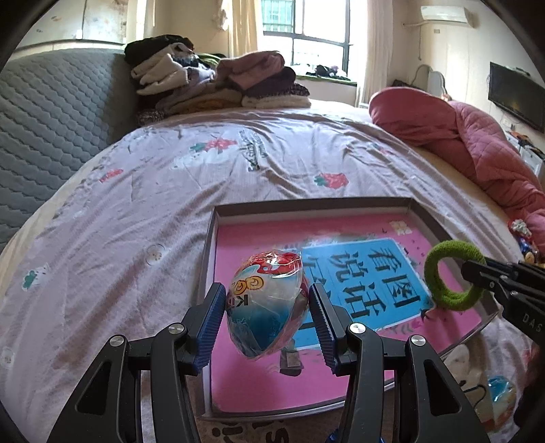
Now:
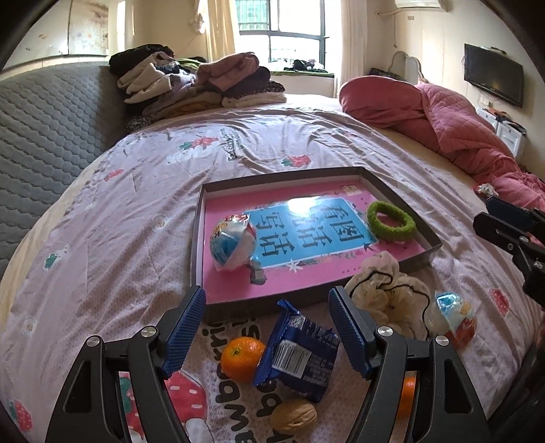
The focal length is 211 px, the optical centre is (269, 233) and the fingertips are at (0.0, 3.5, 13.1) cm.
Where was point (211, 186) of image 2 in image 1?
[227, 209]
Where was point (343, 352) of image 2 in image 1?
out of view
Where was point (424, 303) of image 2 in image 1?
[480, 395]
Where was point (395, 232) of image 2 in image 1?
[458, 298]
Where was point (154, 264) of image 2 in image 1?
[144, 319]
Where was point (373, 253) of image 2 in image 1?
[430, 324]
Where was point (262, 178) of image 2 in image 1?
[294, 204]
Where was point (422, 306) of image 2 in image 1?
[477, 398]
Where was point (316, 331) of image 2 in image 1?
out of view
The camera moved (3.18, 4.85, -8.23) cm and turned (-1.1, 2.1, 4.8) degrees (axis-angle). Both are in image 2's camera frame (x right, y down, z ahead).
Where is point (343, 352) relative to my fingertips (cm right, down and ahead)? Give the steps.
Same point in image 1: out of view, so can't triangulate
Depth ≈ 15.6 cm
Right of the camera ≈ 6.5 cm
Down from the camera ≈ 10.5 cm
From the fingertips = (right, down, depth) - fingertips = (6.5, 10.5, 15.6) - (0.0, 3.5, 13.1) = (6.5, 7.0, 2.5) cm
Between the fingers? no
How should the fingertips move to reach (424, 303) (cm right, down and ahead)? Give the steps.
Same point in image 1: (480, 395)
Lens distortion: too large to triangulate
Depth ≈ 14.7 cm
Right of the camera ≈ 14.3 cm
Down from the camera ≈ 6.5 cm
From the fingertips = (right, down, depth) - fingertips = (14.3, 6.5, 14.7) - (0.0, 3.5, 13.1) = (14.3, 3.0, 1.6) cm
Between the fingers? no
